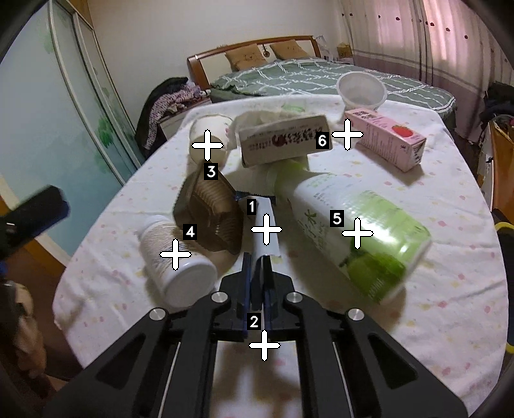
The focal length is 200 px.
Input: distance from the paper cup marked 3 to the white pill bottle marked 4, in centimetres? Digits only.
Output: 17.6
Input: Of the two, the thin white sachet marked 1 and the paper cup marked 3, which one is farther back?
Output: paper cup
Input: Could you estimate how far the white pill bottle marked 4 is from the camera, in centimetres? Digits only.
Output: 13.3
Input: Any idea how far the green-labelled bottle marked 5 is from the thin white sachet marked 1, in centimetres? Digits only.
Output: 5.8
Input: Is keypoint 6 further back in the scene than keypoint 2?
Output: Yes.
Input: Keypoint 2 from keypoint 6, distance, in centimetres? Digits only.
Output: 18.7
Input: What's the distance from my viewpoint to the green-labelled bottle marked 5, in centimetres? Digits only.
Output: 10.4
